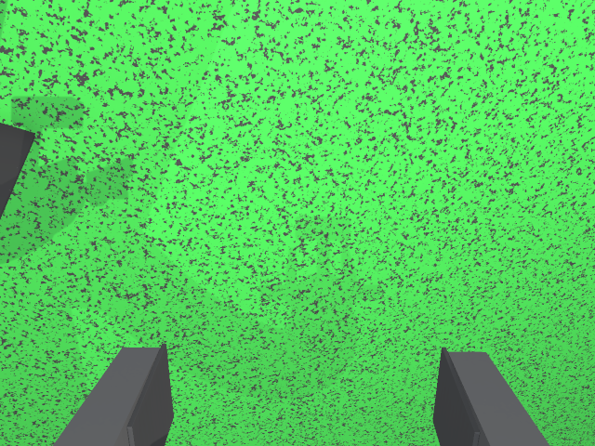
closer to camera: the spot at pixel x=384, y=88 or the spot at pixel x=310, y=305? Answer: spot at pixel x=384, y=88
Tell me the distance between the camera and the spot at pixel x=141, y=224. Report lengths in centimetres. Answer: 112
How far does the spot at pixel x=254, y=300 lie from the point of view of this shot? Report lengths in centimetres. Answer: 131
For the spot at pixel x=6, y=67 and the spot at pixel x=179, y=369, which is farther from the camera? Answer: spot at pixel x=179, y=369
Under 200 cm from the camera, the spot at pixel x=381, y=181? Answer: yes
